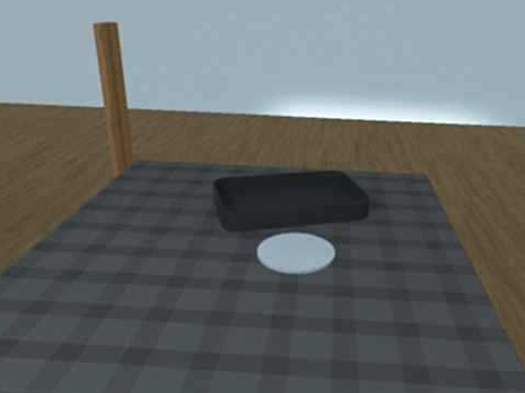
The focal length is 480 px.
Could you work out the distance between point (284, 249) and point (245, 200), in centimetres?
16.3 cm.
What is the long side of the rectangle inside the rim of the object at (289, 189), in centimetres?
20.3 cm.
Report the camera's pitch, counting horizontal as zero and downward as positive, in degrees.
22 deg.
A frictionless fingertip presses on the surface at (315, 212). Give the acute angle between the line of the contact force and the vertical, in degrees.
89 deg.
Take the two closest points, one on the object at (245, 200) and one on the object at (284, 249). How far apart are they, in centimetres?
2.5 cm.
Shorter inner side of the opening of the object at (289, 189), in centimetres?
12.7 cm.
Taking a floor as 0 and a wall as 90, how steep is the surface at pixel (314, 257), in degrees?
0 deg.
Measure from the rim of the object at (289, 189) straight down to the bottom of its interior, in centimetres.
2.4 cm.
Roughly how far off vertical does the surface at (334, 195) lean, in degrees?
90 deg.
